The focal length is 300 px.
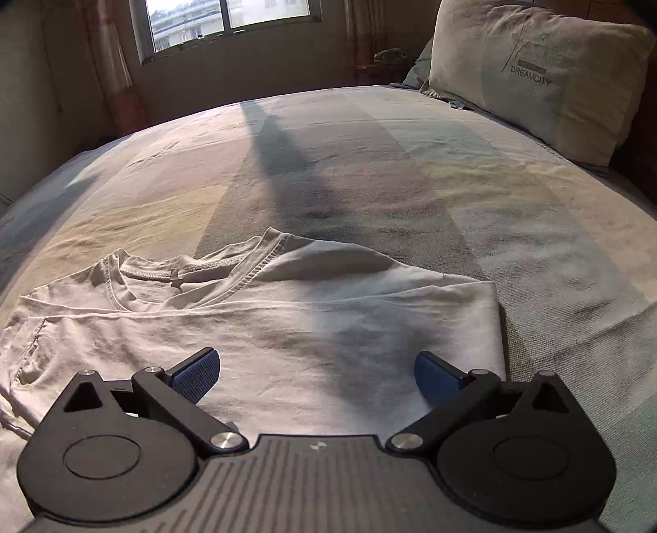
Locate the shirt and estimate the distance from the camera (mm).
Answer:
(288, 328), 224 mm

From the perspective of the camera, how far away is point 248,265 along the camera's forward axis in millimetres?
287

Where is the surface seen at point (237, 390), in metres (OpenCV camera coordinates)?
(-0.053, 0.072, 0.189)

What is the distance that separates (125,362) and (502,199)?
1.537ft

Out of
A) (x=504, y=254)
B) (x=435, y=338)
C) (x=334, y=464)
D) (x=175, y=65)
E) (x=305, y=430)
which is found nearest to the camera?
(x=334, y=464)

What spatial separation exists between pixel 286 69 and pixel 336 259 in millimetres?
2200

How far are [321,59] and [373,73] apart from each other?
1.294ft

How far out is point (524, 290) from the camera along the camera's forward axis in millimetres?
228

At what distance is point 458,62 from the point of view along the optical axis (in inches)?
22.58

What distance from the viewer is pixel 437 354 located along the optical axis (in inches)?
6.90

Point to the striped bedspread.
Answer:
(410,185)

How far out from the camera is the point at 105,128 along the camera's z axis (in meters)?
1.858

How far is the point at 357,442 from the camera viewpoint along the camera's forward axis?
57 mm

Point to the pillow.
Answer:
[533,73]

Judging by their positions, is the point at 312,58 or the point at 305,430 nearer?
the point at 305,430

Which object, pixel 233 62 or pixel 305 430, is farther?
pixel 233 62

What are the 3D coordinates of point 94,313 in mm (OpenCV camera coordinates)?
(-241, 34, 266)

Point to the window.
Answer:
[230,21]

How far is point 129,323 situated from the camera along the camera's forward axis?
24.6 cm

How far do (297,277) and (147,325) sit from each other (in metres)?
0.144

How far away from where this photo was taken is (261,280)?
0.269 m
